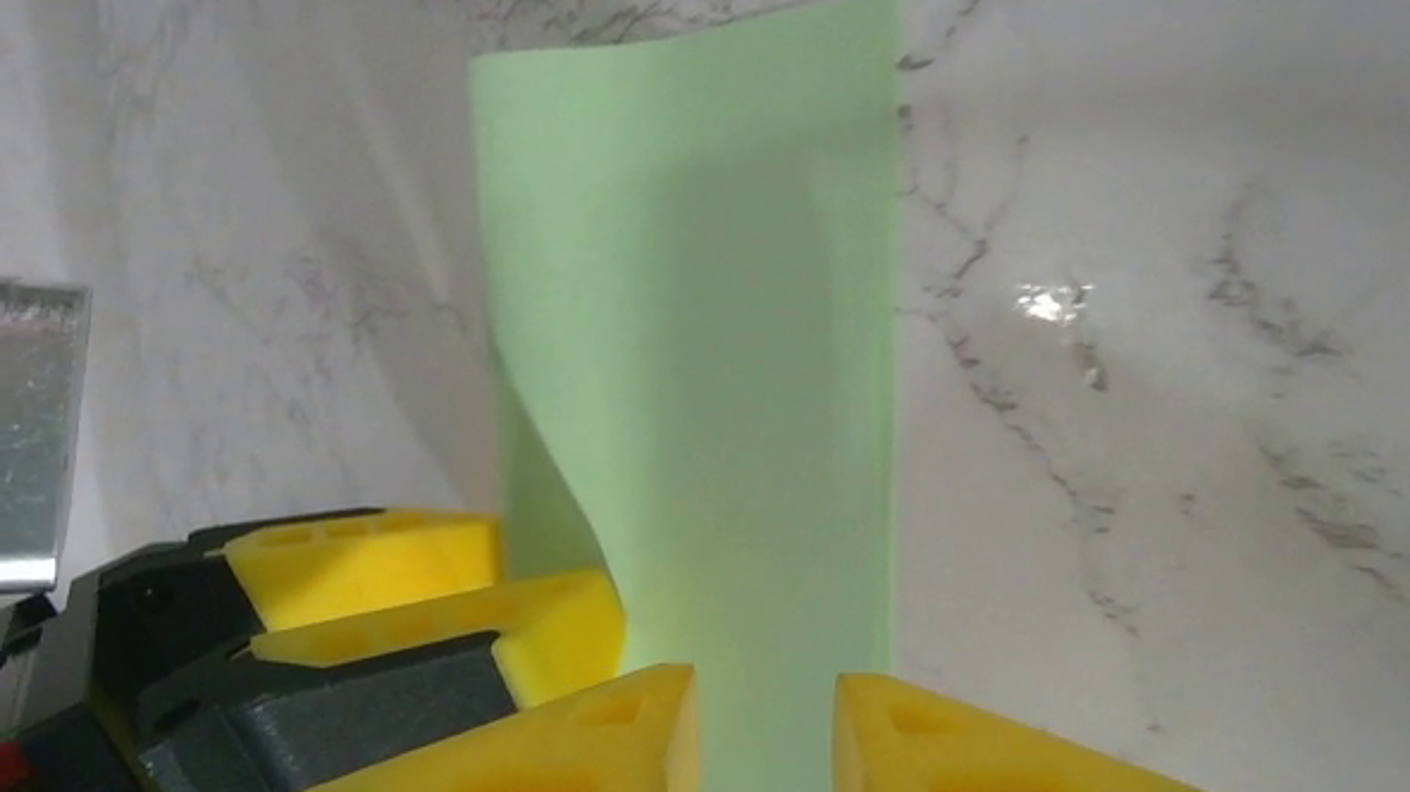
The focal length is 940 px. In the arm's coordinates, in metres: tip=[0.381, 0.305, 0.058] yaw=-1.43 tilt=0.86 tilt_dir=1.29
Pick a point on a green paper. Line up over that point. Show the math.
Green paper: pixel (693, 189)
Going straight down, the gripper lands at: (1012, 604)
Offset right in the picture ~ -0.062 m
Offset up in the picture ~ 0.055 m
Picture right, in the arm's axes = (cos(yaw), sin(yaw)) = (cos(-1.43), sin(-1.43)) = (0.140, -0.990)
Picture up, in the arm's axes = (-sin(yaw), cos(yaw)) = (0.990, 0.140)
Move = offset right * picture right + offset up * picture up = -0.062 * (0.140, -0.990) + 0.055 * (0.990, 0.140) = (0.046, 0.069) m
Goal = tip + move = (0.381, 0.305) + (0.046, 0.069) = (0.427, 0.374) m
Length of the move = sqrt(0.046**2 + 0.069**2) = 0.083 m
Lined up before moving (within 0.02 m)? 0.083 >= 0.02, so no
